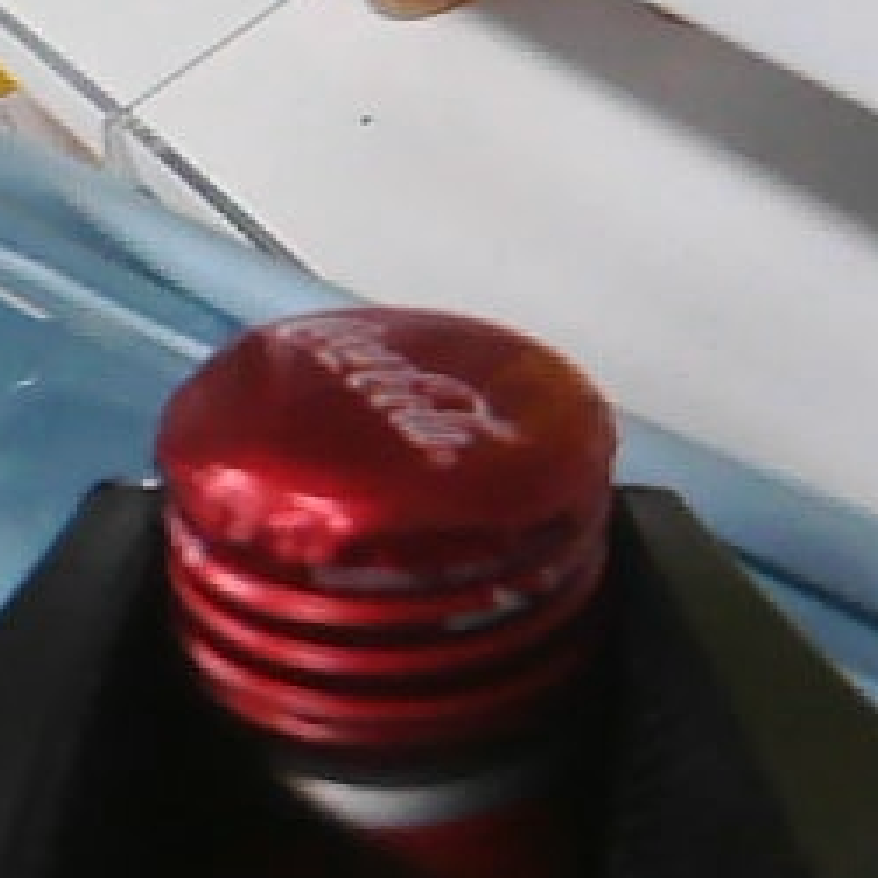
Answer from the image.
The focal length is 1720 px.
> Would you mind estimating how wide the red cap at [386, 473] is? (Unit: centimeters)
2.5 cm
